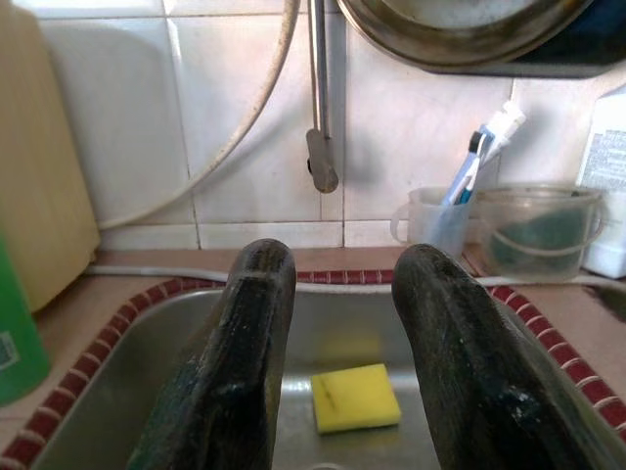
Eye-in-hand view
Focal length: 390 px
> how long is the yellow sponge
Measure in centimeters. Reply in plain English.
Around 9.3 centimeters long.
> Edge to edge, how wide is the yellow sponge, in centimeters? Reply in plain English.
Maybe 6.5 centimeters.
